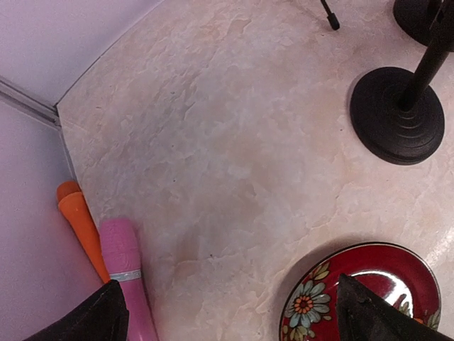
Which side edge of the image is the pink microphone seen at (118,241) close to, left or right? Left.
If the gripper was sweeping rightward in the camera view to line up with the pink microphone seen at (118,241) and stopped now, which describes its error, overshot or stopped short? Overshot.
